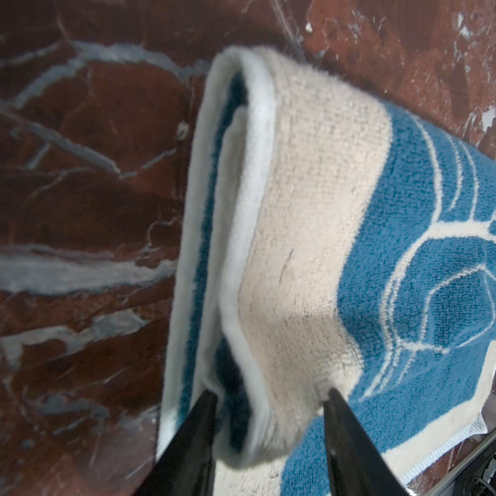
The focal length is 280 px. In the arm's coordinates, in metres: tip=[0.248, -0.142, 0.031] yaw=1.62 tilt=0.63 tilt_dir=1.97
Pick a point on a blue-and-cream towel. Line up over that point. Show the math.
Blue-and-cream towel: pixel (368, 250)
Going straight down, the gripper lands at: (269, 408)
Offset right in the picture ≈ 0.048 m
Offset up in the picture ≈ 0.044 m
Picture right, in the arm's axes = (cos(yaw), sin(yaw)) = (cos(1.62), sin(1.62)) = (-0.049, 0.999)
Picture up, in the arm's axes = (-sin(yaw), cos(yaw)) = (-0.999, -0.049)
Move = offset right * picture right + offset up * picture up = 0.048 * (-0.049, 0.999) + 0.044 * (-0.999, -0.049) = (-0.046, 0.046) m
Target = tip + move = (0.248, -0.142) + (-0.046, 0.046) = (0.202, -0.096) m
Distance to move = sqrt((-0.046)^2 + 0.046^2) = 0.065 m
Already lined up (within 0.02 m)? 0.065 >= 0.02, so no
